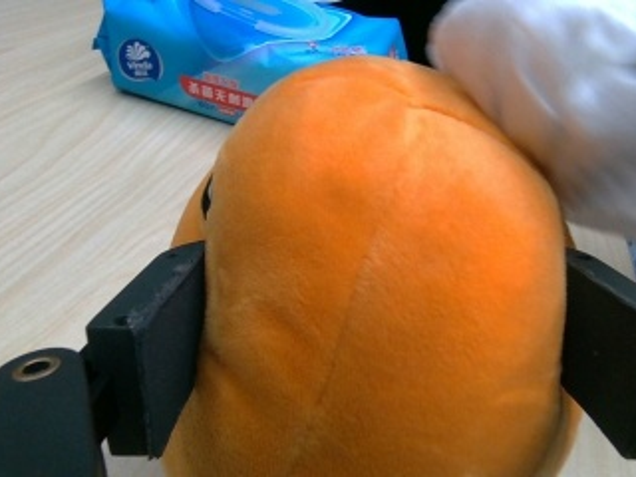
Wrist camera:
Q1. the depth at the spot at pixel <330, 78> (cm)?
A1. 7.8cm, roughly.

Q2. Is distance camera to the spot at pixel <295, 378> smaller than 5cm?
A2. No

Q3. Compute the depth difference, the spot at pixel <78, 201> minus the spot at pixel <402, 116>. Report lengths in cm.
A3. It's 16.5cm deeper.

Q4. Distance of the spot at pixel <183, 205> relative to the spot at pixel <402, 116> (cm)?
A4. My estimate is 19.3cm.

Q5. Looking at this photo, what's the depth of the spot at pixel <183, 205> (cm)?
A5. Approximately 24.3cm.

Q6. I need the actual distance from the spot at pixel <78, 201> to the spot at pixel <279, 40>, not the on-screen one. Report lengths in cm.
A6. Roughly 15.3cm in a straight line.

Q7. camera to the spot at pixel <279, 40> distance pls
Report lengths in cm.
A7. Roughly 27.2cm.

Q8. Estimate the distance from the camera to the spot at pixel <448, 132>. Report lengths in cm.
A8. Estimated at 7.0cm.

